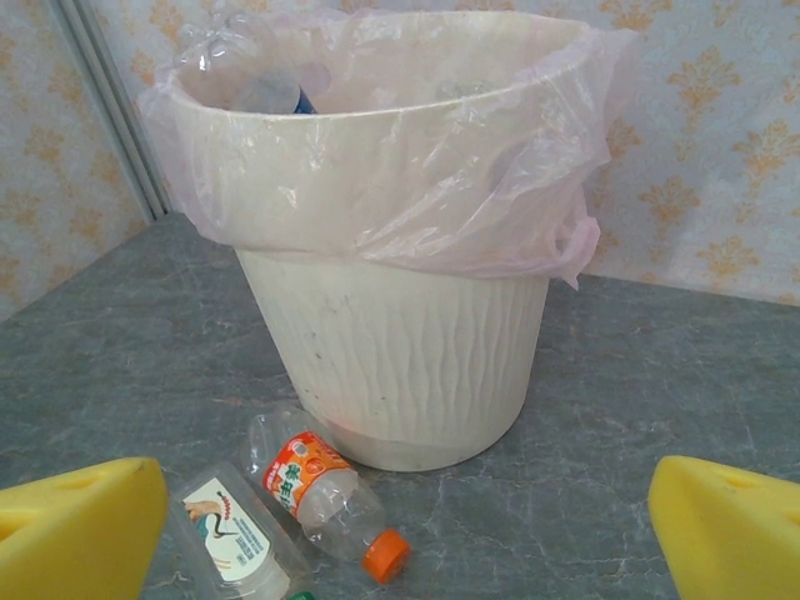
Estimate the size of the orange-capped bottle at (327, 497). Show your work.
Actual size ≈ 15.7 cm
Edges: (253, 419), (399, 571)
Apparent size = √((399 - 253)² + (571 - 419)²) = 211 px
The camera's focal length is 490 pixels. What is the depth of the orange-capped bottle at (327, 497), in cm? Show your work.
Distance = focal length · actual size / apparent size = 490 · 15.7 / 211 = 36.5 cm
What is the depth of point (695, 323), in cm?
51.4
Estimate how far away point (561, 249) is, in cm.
28.4
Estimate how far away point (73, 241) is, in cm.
74.0
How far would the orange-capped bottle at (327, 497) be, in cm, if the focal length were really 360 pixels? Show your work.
Distance = focal length · actual size / apparent size = 360 · 15.7 / 211 = 26.8 cm
